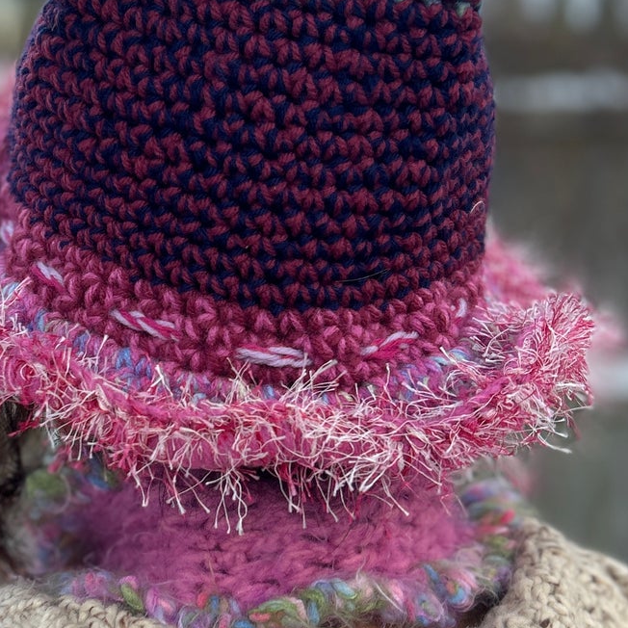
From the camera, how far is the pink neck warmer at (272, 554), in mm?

672

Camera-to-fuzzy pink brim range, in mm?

625

